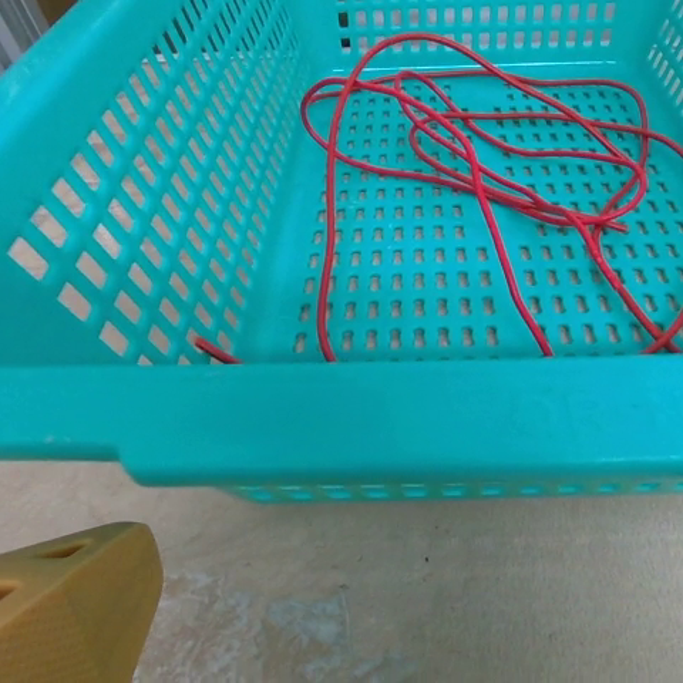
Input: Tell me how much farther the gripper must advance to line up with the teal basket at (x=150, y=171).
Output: About 10 cm
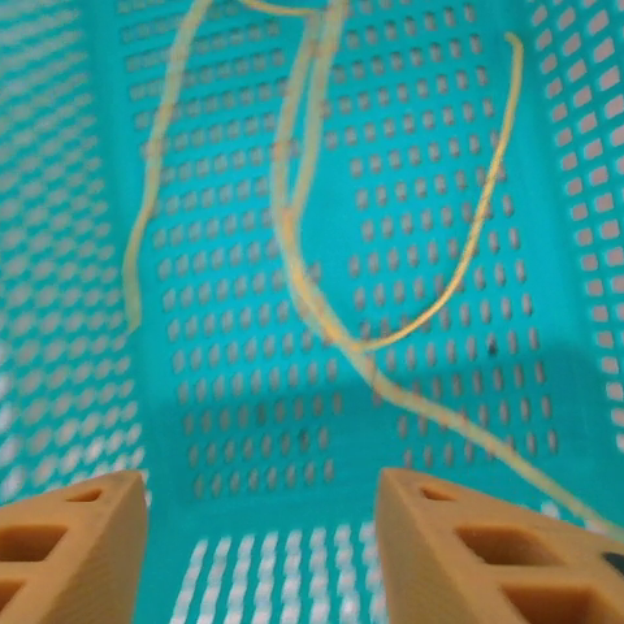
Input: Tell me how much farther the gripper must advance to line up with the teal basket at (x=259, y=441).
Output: About 12 cm
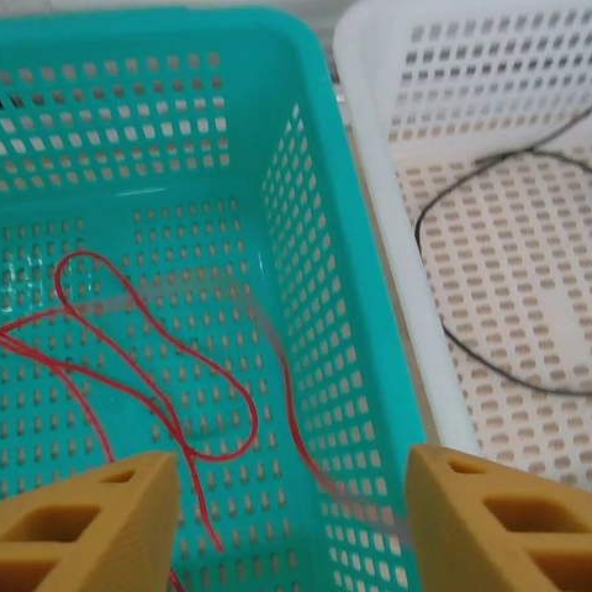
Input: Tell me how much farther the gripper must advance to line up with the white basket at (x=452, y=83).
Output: About 25 cm
